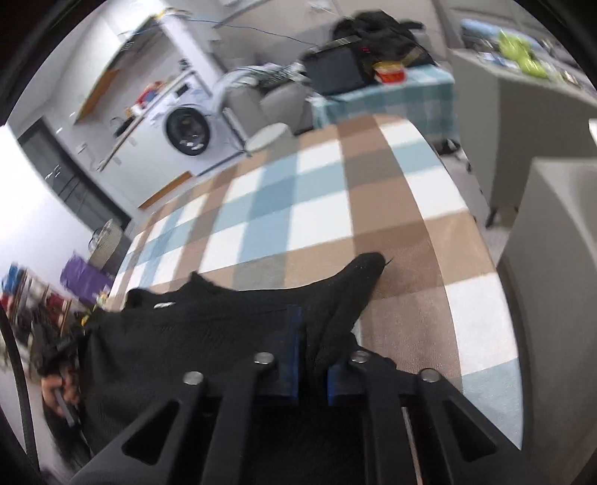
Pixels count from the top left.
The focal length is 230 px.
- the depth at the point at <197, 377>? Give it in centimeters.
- 6.7 centimeters
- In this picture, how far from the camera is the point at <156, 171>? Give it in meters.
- 1.807 meters
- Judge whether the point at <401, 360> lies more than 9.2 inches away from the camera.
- No
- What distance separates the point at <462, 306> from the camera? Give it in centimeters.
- 11.5 centimeters
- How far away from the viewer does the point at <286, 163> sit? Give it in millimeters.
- 301 millimeters
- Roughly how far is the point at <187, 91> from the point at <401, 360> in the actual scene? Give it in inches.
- 76.9 inches
